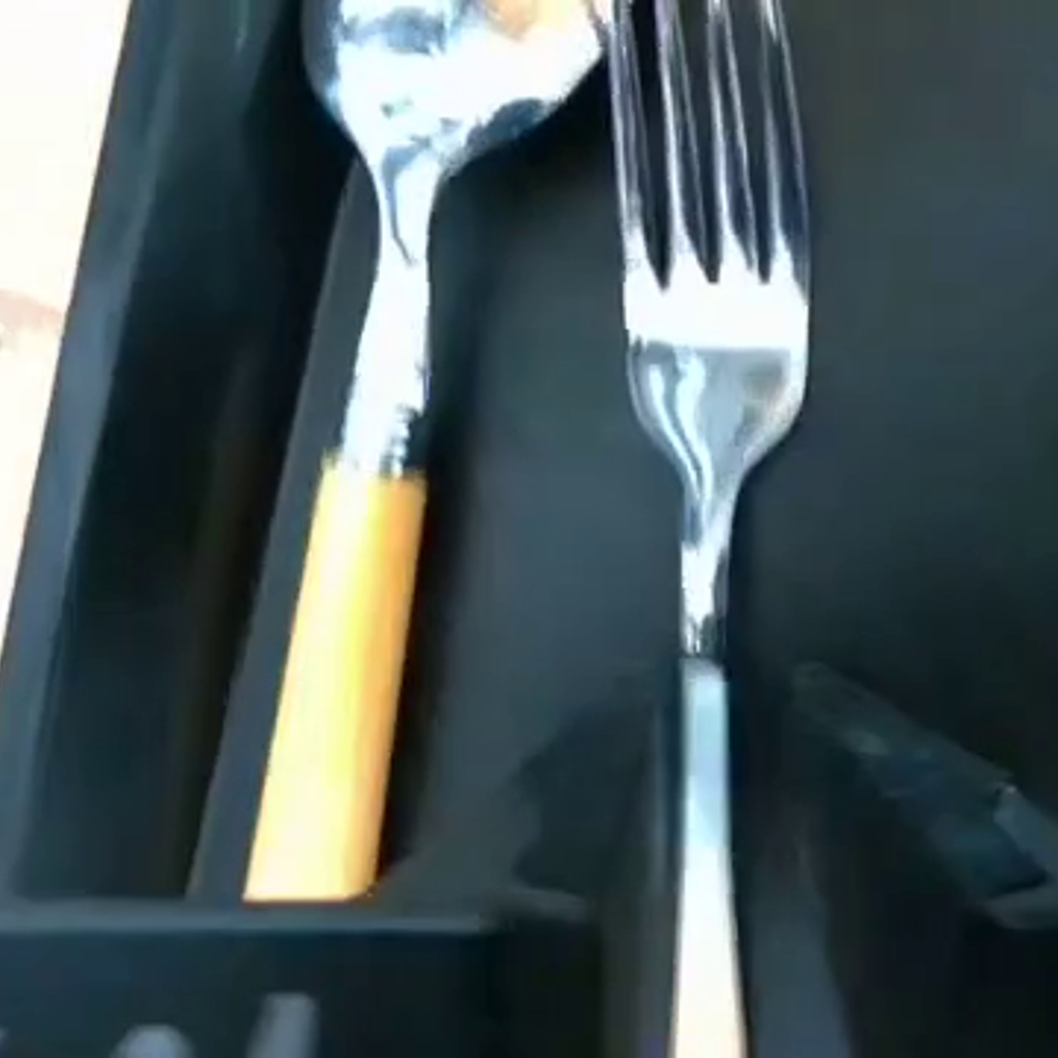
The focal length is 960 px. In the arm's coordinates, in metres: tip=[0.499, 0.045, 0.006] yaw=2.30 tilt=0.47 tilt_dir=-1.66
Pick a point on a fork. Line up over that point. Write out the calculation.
Fork: pixel (706, 327)
Spot straight below the gripper: (748, 688)
Gap right in the picture ≈ -0.005 m
Gap up in the picture ≈ 0.044 m
Picture right, in the arm's axes = (cos(yaw), sin(yaw)) = (cos(2.30), sin(2.30)) = (-0.666, 0.746)
Picture up, in the arm's axes = (-sin(yaw), cos(yaw)) = (-0.746, -0.666)
Move = gap right × picture right + gap up × picture up = -0.005 × (-0.666, 0.746) + 0.044 × (-0.746, -0.666) = (-0.029, -0.033) m
New position = tip + move = (0.499, 0.045) + (-0.029, -0.033) = (0.470, 0.012) m
Length of the move = √((-0.029)² + (-0.033)²) = 0.044 m
Lined up before moving (within 0.02 m)? 0.044 ≥ 0.02, so no
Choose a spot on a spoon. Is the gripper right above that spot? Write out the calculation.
Spoon: pixel (380, 386)
Spot straight below the gripper: (748, 688)
Gap right in the picture ≈ -0.046 m
Gap up in the picture ≈ 0.037 m
Picture right, in the arm's axes = (cos(yaw), sin(yaw)) = (cos(2.30), sin(2.30)) = (-0.666, 0.746)
Picture up, in the arm's axes = (-sin(yaw), cos(yaw)) = (-0.746, -0.666)
Move = gap right × picture right + gap up × picture up = -0.046 × (-0.666, 0.746) + 0.037 × (-0.746, -0.666) = (0.003, -0.059) m
New position = tip + move = (0.499, 0.045) + (0.003, -0.059) = (0.502, -0.014) m
Length of the move = √(0.003² + (-0.059)²) = 0.059 m
Lined up (within 0.02 m)? 0.059 ≥ 0.02, so no
